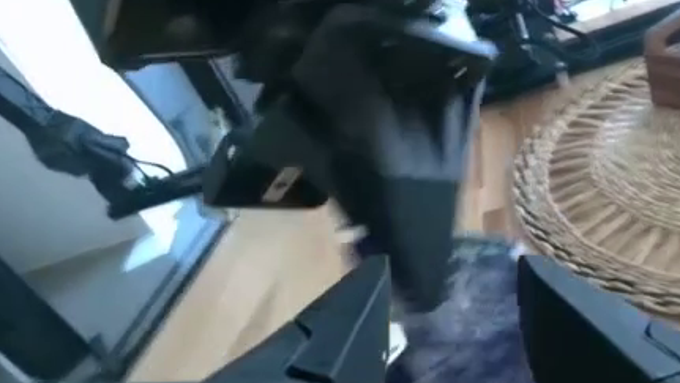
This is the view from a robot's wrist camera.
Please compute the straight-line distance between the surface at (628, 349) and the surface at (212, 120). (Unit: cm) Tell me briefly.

Around 68.0 centimeters, point to point.

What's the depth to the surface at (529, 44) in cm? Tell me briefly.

Estimated at 56.7 centimeters.

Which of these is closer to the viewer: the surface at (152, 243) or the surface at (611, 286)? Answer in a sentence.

Pretty sure it's the surface at (611, 286).

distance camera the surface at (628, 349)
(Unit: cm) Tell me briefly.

6.1 centimeters.

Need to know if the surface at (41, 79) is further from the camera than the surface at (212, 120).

Yes

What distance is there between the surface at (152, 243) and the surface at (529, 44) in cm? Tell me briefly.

Best guess: 282.5 centimeters.

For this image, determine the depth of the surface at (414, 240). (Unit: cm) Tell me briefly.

Around 13.6 centimeters.

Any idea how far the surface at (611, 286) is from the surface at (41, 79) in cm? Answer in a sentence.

I get 303.9 centimeters.

